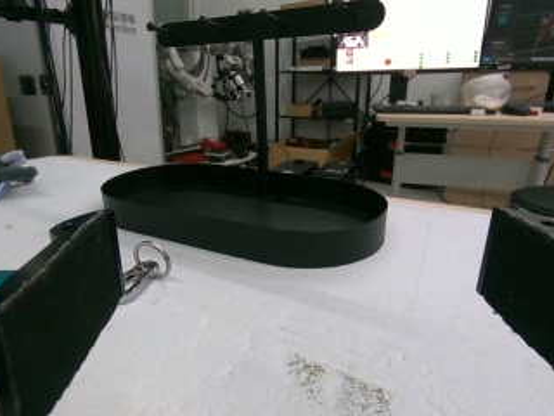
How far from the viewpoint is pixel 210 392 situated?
0.565ft

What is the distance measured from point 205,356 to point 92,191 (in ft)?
1.176

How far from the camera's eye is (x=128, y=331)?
0.692 ft

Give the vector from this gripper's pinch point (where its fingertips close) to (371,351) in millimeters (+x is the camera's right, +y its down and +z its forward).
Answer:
(46, 67, 88)

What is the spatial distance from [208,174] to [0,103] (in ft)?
6.462

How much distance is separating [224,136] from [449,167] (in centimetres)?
222.0

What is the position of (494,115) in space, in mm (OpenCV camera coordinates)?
(810, -346, 1436)

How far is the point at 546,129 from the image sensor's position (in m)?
1.221

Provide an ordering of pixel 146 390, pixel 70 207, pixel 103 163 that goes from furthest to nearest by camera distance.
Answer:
pixel 103 163, pixel 70 207, pixel 146 390

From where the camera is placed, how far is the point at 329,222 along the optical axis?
14.79 inches

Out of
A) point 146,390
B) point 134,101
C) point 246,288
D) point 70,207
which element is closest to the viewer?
point 146,390

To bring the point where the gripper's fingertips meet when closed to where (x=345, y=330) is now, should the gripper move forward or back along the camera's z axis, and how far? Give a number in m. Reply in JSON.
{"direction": "forward", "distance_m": 0.104}

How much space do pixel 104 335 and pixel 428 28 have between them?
1735 millimetres

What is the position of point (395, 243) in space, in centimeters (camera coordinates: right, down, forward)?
(10.2, 3.1, 33.1)

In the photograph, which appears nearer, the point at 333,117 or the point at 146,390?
the point at 146,390

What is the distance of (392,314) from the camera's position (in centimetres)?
23.2

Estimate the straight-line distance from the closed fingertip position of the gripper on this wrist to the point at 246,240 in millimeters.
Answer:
181

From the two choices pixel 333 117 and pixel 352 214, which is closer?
pixel 352 214

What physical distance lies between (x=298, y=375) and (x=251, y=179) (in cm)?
29.3

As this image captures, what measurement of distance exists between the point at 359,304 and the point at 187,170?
30.2cm

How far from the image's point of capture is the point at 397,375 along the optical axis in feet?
0.609

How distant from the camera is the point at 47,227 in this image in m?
0.354

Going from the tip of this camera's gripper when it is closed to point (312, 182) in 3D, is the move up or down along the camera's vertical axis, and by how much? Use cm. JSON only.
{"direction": "up", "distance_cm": 3.6}

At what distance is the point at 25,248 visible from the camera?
310mm

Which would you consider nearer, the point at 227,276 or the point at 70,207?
the point at 227,276

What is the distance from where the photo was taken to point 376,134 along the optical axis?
2.896 metres

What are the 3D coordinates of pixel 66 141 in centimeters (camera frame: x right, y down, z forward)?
(-106.0, -33.6, 183.6)
